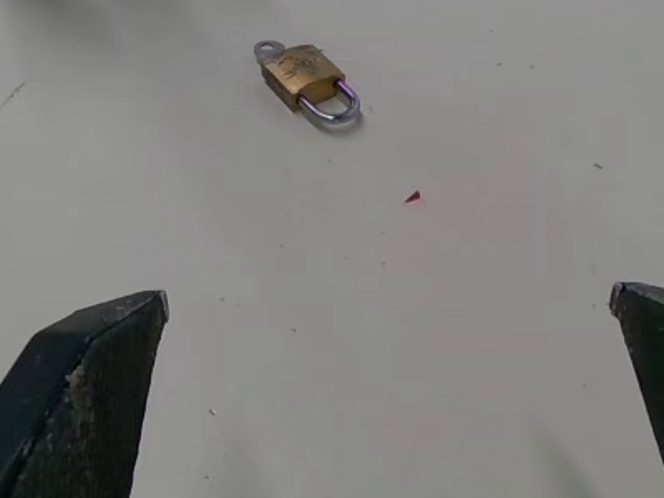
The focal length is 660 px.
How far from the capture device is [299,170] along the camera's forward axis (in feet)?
0.708

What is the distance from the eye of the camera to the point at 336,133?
22.6 cm

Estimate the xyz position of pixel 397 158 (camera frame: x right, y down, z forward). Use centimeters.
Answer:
(2.2, -3.1, 22.1)

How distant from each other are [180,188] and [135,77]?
60 millimetres

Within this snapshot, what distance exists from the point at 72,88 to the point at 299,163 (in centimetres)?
9.1

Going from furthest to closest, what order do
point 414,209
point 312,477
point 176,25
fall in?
1. point 176,25
2. point 414,209
3. point 312,477

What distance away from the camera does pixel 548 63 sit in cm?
25.4

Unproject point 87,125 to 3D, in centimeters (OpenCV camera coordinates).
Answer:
(-8.5, -4.3, 22.5)

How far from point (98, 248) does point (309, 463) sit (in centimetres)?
9.1

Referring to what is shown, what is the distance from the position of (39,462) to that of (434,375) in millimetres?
125

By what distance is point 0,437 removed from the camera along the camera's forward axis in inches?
2.41

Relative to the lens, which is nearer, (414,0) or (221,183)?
(221,183)

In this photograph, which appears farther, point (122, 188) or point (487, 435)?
point (122, 188)

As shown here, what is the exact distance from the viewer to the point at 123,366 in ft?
0.274

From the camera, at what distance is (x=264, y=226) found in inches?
7.92

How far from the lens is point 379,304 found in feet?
0.612

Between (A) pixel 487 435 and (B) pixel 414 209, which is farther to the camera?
(B) pixel 414 209

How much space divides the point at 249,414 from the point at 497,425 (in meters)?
0.061

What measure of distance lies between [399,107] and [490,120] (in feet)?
0.108

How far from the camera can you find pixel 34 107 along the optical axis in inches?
9.08

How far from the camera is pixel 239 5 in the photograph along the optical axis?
0.270 m

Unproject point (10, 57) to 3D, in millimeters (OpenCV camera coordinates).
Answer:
(-122, -73, 247)

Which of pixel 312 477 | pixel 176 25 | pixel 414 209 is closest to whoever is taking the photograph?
pixel 312 477
